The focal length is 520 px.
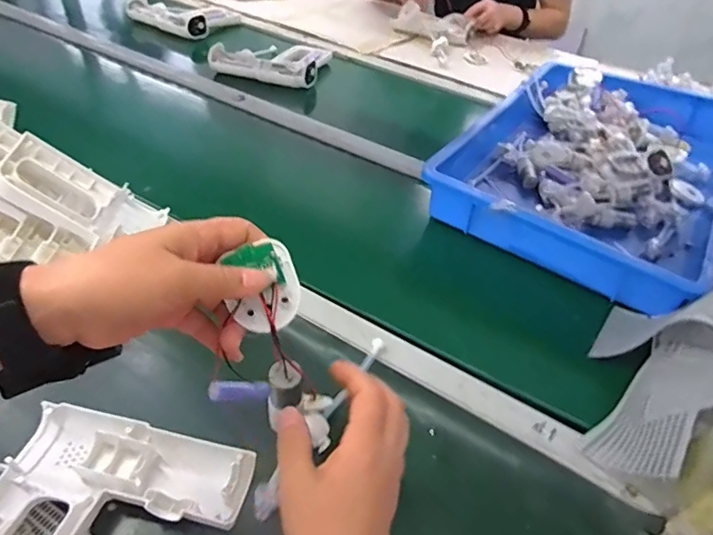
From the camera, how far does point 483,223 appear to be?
2.214 feet

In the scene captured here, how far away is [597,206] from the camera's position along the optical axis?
727 millimetres

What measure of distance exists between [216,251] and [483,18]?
119.4cm

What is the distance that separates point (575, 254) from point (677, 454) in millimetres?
276

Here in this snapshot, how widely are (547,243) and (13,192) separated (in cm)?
63.4

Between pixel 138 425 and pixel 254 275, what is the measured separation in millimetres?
245

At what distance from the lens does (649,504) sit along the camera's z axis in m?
0.45

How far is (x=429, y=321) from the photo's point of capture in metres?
0.81

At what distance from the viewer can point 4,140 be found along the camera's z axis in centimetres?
64.5

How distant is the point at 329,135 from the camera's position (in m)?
0.90

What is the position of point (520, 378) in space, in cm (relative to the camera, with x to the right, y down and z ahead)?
(22.7, 15.4, 70.6)

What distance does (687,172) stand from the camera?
0.83 meters

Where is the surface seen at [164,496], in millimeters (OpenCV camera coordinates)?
(-161, 193, 443)

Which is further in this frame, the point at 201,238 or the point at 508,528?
the point at 508,528

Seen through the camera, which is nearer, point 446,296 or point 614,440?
point 614,440

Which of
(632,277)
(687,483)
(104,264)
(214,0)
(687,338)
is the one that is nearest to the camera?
(104,264)

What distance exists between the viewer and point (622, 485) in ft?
1.51

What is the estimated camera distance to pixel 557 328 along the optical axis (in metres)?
0.69

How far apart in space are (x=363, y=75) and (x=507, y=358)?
28.39 inches

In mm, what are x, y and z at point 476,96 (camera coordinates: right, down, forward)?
(263, -371, 1116)

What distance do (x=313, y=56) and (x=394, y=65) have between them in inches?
7.26

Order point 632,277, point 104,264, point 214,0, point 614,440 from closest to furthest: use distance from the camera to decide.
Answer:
point 104,264 → point 614,440 → point 632,277 → point 214,0

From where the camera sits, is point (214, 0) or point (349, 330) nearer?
point (349, 330)
